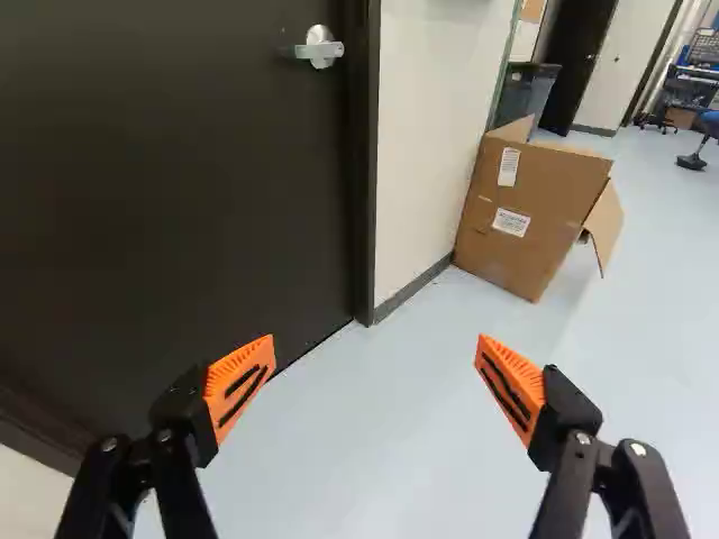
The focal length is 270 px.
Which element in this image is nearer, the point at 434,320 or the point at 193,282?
the point at 193,282

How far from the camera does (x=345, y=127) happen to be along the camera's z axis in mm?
773

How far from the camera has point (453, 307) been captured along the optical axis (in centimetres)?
131.8

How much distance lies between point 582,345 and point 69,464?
5.595ft

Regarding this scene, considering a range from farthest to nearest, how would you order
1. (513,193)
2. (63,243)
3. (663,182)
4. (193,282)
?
1. (663,182)
2. (513,193)
3. (193,282)
4. (63,243)

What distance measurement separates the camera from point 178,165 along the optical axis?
1.774 feet

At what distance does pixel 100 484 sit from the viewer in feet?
0.279

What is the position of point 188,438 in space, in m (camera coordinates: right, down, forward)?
(-0.073, 0.063, 0.107)

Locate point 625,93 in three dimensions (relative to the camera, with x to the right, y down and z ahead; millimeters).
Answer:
(3905, -2863, 3918)

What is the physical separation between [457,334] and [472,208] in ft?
2.145

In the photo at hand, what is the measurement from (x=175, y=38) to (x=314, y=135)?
329mm

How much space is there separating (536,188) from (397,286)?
0.734 m

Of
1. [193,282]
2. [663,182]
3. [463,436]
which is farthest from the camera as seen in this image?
[663,182]

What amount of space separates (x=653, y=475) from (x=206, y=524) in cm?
14.7

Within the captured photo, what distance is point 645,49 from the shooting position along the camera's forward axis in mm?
3549

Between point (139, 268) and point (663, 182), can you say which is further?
point (663, 182)

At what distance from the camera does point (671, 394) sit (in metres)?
0.983

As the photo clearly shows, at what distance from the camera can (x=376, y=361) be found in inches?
42.59

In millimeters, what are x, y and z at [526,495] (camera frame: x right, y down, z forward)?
(450, 613, 751)

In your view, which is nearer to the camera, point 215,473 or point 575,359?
point 215,473

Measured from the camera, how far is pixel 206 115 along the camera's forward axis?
53.6 centimetres

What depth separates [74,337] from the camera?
0.540 meters

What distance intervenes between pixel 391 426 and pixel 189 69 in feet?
3.460
